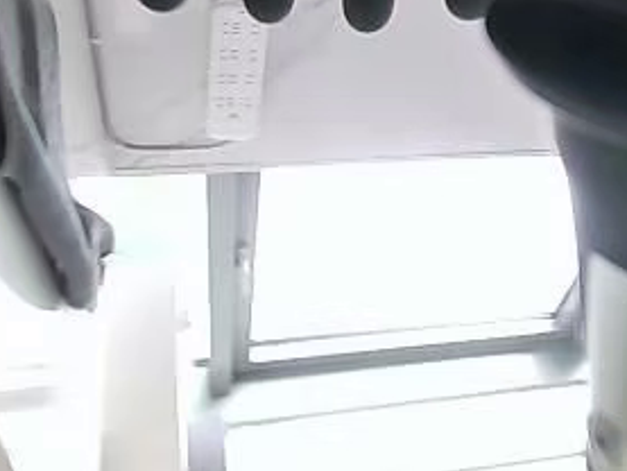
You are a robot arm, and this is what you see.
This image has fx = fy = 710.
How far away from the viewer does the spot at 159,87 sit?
92.6 cm.
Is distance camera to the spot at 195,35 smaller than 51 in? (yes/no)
Yes.
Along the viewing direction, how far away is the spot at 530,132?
110.6 cm.
